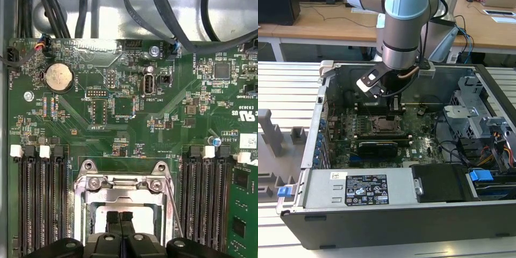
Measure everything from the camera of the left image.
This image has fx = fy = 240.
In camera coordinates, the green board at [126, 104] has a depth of 17.8 cm.
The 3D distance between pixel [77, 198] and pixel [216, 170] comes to 10.7 cm.
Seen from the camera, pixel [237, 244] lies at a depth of 17.0 cm.
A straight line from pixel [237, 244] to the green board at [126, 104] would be 12.7 cm long.
